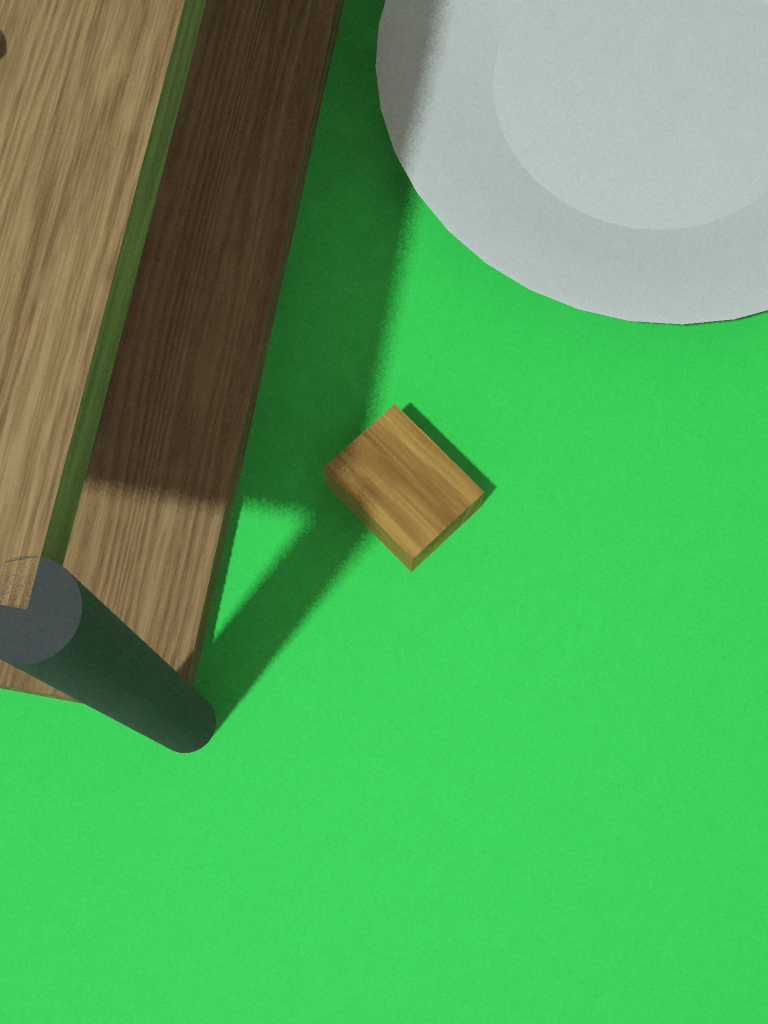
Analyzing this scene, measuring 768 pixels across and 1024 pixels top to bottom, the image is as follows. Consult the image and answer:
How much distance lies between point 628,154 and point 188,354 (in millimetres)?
195

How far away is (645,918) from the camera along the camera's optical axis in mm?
435

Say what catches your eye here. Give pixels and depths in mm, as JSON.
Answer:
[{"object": "block", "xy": [403, 487], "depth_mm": 453}]

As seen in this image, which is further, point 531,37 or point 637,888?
point 531,37

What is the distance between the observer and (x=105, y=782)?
1.463ft

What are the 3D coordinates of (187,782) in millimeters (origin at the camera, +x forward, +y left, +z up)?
(446, 69, -95)

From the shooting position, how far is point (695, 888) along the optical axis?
0.44 metres

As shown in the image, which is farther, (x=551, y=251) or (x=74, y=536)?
(x=551, y=251)

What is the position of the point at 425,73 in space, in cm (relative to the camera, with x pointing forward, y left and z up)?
(50.6, -1.7, 17.6)

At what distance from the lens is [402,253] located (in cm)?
50.1

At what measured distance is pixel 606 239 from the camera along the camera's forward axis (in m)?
0.49

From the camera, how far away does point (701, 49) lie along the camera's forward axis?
522 mm

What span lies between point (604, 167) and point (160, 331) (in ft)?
0.62

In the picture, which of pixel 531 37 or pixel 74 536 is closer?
pixel 74 536

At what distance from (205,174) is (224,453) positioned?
115 millimetres

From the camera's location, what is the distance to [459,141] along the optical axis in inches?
19.75

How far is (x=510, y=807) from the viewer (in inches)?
17.49

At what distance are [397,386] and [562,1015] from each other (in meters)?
0.23
